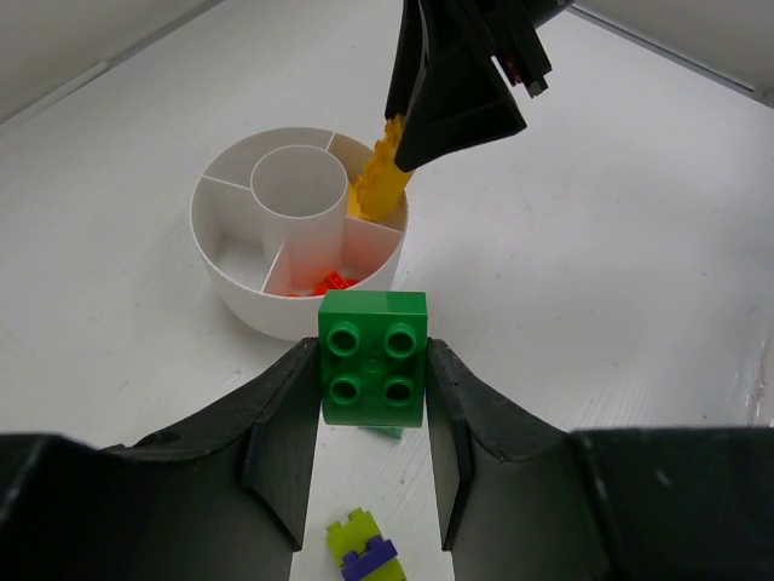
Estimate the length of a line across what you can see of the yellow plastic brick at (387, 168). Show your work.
True span ≈ 3.0 cm
Edge pixels: (369, 159), (408, 179)
Apparent span = √((408 - 369)² + (179 - 159)²) = 44 px
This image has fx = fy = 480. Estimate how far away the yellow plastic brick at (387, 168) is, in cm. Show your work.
Depth = focal length × true span / apparent span = 480 × 3.0 / 44 = 32.7 cm
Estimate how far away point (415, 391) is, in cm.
14.4
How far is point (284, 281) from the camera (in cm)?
33.3
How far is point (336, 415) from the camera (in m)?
0.15
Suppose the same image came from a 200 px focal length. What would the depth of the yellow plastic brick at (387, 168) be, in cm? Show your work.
Depth = focal length × true span / apparent span = 200 × 3.0 / 44 = 13.6 cm
